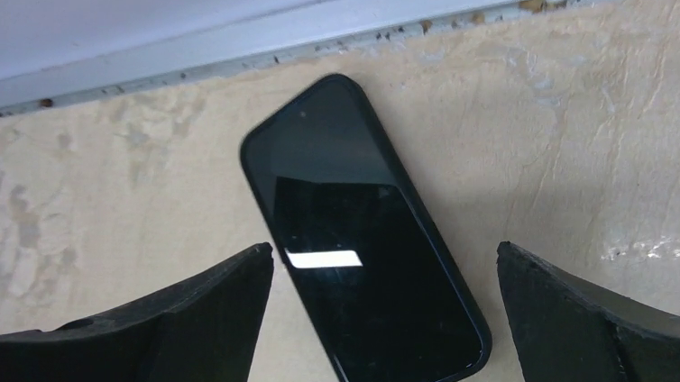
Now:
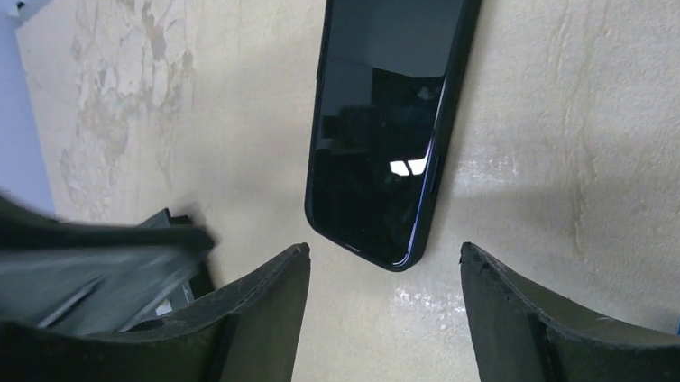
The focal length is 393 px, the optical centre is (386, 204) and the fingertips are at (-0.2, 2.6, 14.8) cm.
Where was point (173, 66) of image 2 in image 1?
[47, 258]
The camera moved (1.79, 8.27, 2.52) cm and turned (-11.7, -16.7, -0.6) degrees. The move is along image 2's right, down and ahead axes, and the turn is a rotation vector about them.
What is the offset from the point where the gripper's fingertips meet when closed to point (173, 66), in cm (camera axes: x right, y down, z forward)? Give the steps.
In image 1: (47, 258)
Lens distortion: small
Without the rotation = (47, 258) rotated by (11.7, 16.7, 0.6) degrees = (212, 172)
Disparity in y = 172 - 66 = 106 px
Pixels from centre = 172 - 204 = -32 px
Depth = (focal length * move down - pixels from centre * move ahead) / disparity = (393 * 8.27 - (-32) * 2.52) / 106 = (3250.11 - (-80.64)) / 106 = 3330.75 / 106 = 31.4 cm
Right of the camera ≈ -17.2 cm
Down from the camera ≈ -11.2 cm
From the fingertips = (right, down, depth) - fingertips = (-17.2, -11.2, 31.4) - (-0.2, 2.6, 14.8) = (-17.0, -13.8, 16.6) cm
Would closing now pinch that exact spot? no
